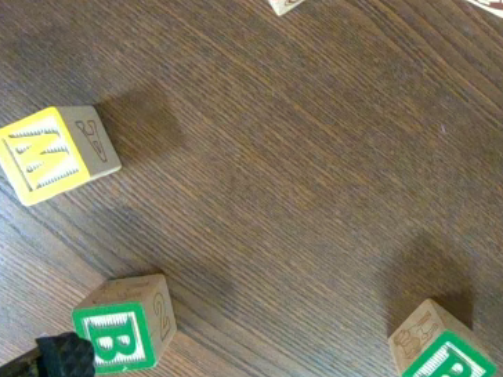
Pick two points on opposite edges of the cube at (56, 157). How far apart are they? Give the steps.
Real size ≈ 3.0 cm
Edge pixels: (37, 112), (70, 188)
Size in the image = √((70 - 37)² + (188 - 112)²) = 83 px
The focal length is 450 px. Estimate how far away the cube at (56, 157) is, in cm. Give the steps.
Depth = focal length · real size / size in the image = 450 · 3.0 / 83 = 16.3 cm
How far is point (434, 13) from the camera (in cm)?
18.7
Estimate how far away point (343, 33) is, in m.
0.19
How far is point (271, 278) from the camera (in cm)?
21.0
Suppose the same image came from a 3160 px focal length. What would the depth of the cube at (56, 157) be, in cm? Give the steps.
Depth = focal length · real size / size in the image = 3160 · 3.0 / 83 = 114.2 cm
